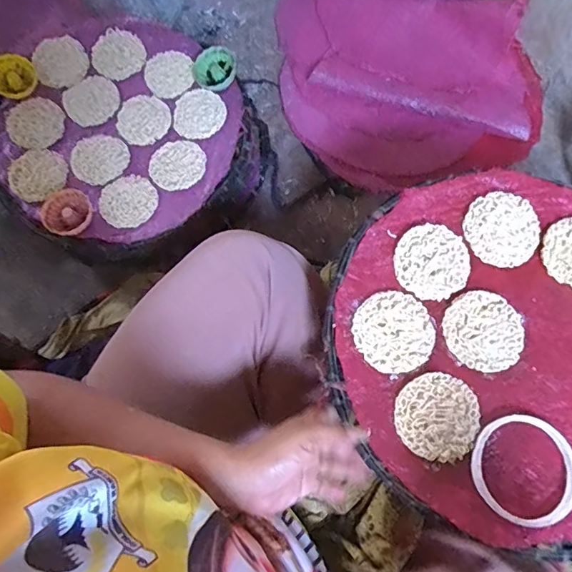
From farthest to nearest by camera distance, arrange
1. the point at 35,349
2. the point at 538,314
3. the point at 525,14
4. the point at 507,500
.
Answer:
the point at 525,14
the point at 35,349
the point at 538,314
the point at 507,500

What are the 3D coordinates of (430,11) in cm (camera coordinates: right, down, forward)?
(24.8, -47.3, 81.7)

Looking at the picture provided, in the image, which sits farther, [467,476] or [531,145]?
[531,145]

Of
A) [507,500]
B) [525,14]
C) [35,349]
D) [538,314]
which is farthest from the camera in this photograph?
[525,14]

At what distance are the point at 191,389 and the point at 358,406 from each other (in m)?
0.16

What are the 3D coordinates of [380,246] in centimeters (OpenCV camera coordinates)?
(9.6, -4.1, 48.5)

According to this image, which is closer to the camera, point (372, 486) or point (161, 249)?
point (372, 486)

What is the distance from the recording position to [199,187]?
0.65m

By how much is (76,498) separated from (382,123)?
689 millimetres

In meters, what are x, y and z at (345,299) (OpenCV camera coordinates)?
(0.058, 0.013, 0.466)

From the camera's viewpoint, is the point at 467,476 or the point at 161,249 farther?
the point at 161,249

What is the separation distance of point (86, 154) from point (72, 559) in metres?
0.56

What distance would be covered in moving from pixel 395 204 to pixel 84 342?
0.45 metres

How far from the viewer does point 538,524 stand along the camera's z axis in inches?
15.78

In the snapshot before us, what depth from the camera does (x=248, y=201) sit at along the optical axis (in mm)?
728

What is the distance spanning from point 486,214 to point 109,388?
1.372 feet

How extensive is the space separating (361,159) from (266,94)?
197mm

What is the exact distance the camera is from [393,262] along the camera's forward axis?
0.48 metres

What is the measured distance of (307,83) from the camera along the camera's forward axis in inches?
30.82

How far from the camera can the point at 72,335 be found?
646 mm

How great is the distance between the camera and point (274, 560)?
1.243 feet

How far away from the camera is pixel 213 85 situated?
68.8cm

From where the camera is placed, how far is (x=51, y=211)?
62.4 cm
